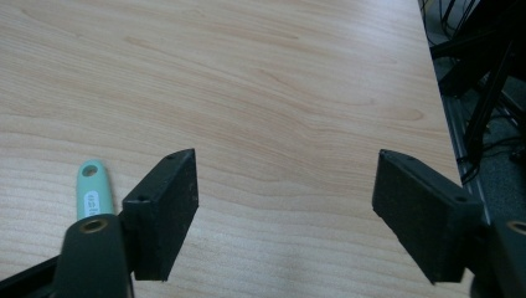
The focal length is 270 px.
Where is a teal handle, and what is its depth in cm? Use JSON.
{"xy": [93, 191], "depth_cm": 14.6}
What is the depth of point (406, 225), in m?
0.081
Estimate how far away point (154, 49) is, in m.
0.223
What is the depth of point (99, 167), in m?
0.157
